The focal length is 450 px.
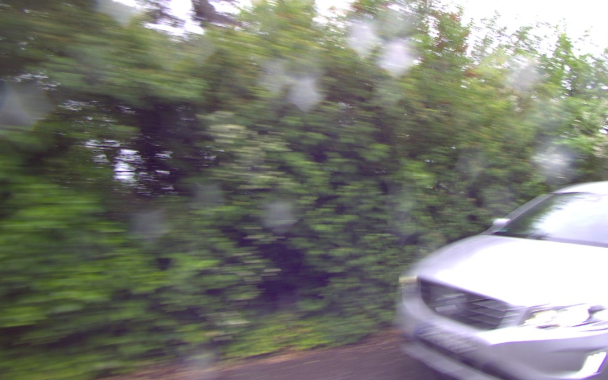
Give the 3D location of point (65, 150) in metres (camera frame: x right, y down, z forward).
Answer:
(-2.02, -0.32, 3.90)

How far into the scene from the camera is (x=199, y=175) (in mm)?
4559

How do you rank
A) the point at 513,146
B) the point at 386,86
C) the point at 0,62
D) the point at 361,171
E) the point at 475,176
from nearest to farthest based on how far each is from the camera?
the point at 0,62, the point at 386,86, the point at 361,171, the point at 475,176, the point at 513,146

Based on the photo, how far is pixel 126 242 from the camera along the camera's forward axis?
13.1 ft

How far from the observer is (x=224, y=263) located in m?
4.21

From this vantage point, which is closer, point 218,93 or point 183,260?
point 183,260

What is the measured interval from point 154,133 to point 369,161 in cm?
234

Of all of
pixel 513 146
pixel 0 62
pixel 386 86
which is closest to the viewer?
pixel 0 62

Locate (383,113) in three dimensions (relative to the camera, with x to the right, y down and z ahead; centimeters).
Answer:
(87, -80, 482)

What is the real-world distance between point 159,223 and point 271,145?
125cm

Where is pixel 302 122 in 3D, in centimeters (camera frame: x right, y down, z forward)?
(-1, -64, 444)

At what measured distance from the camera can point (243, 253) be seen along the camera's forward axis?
4.35 meters

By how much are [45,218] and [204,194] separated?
1321mm

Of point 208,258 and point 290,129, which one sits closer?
point 208,258

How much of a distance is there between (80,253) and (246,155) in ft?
5.27

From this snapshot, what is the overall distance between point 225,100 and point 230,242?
1322mm

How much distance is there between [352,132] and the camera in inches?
186

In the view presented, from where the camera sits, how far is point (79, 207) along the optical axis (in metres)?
3.63

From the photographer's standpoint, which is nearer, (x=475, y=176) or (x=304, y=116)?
(x=304, y=116)

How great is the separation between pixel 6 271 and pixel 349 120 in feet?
10.7

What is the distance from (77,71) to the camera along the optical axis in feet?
11.6

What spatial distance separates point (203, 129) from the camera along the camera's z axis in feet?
14.2

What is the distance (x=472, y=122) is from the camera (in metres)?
5.61
